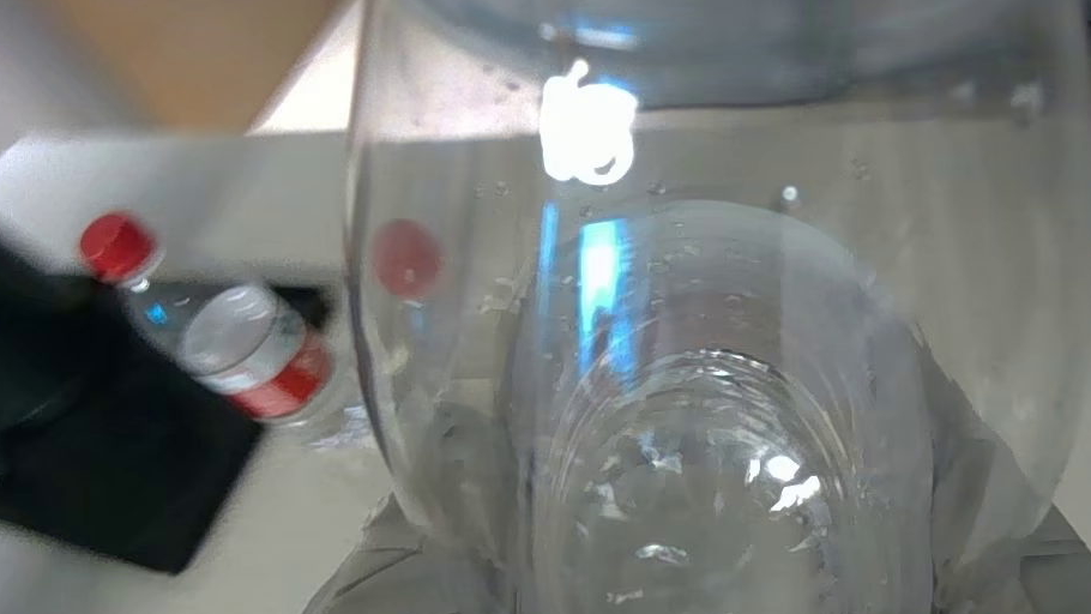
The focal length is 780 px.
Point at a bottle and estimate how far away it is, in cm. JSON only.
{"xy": [219, 323], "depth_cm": 43.8}
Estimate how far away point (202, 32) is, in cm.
228.8
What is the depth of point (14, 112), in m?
1.801
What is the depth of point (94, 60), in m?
2.017
